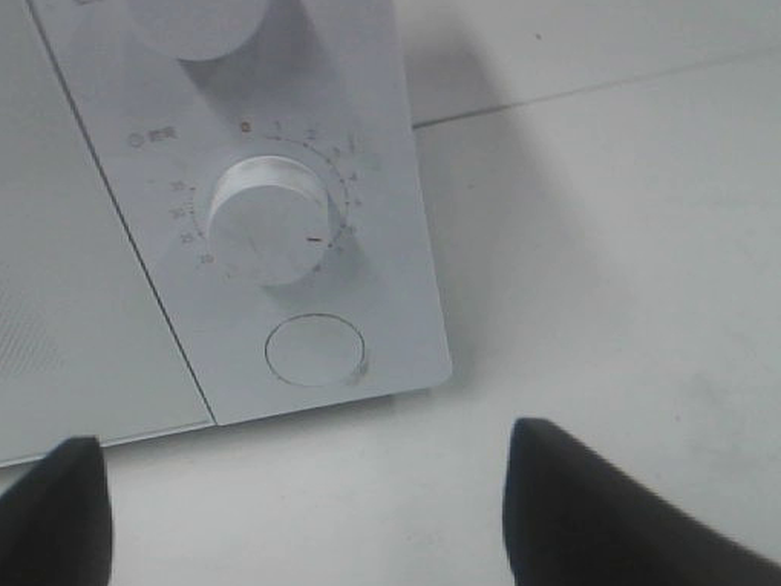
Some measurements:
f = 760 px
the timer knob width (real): 0.037m
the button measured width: 0.035m
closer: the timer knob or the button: the timer knob
